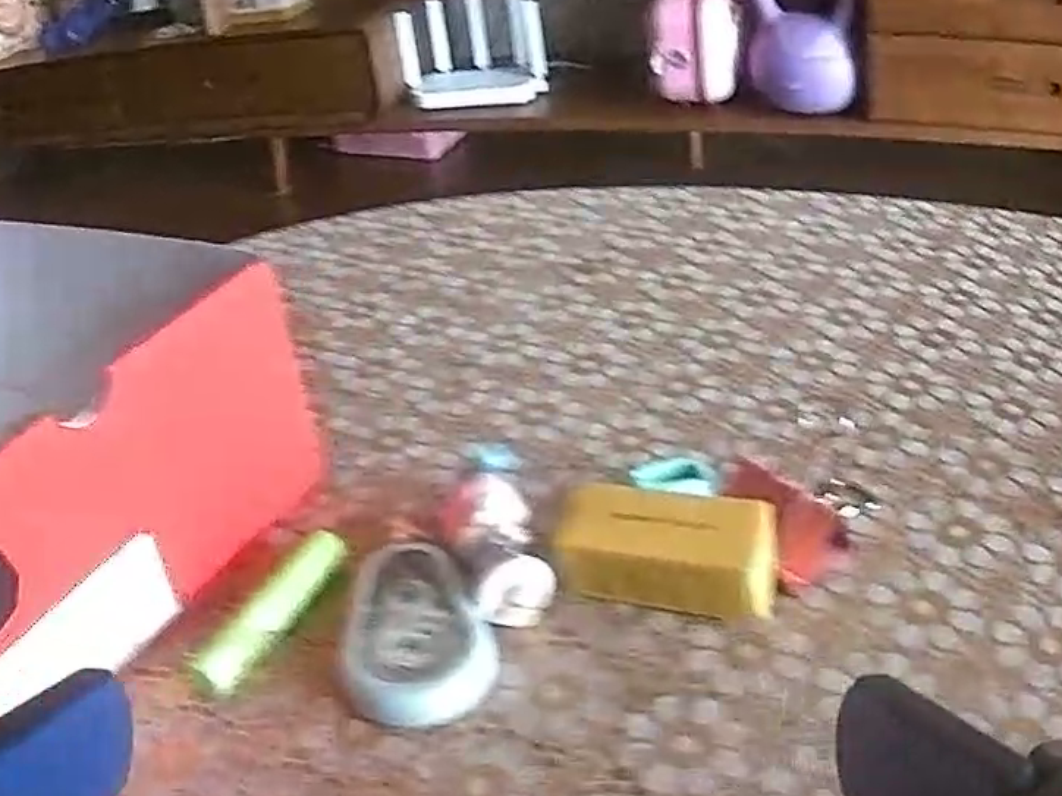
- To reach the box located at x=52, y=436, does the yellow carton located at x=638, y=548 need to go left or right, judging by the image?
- left
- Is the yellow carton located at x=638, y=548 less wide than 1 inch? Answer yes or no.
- no
